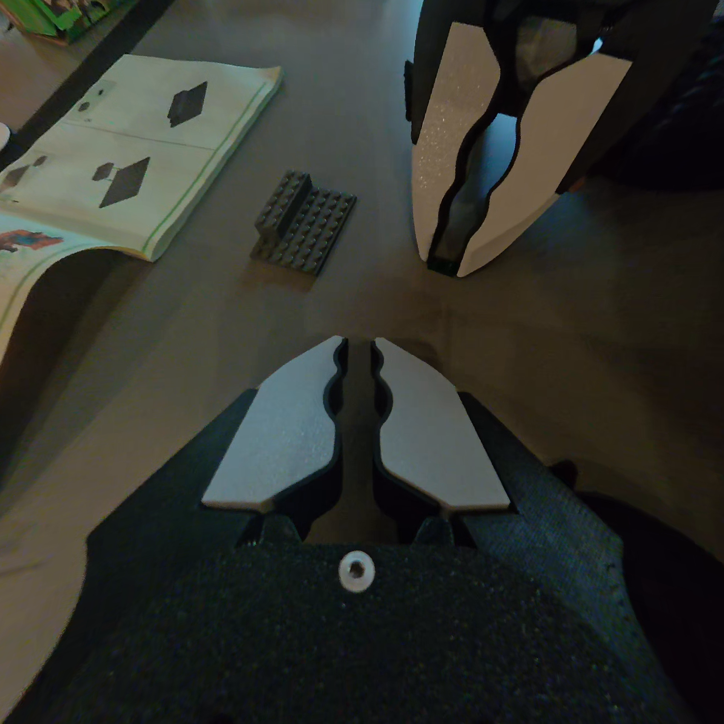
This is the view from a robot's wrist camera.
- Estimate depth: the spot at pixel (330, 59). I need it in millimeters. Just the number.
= 259
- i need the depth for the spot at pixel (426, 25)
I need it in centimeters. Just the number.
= 12.3
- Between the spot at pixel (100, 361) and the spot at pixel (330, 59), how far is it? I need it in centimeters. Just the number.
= 29.9
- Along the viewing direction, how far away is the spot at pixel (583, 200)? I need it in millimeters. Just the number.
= 182
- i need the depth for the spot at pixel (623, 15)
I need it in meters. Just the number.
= 0.100
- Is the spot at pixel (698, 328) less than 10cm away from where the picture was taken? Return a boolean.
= false
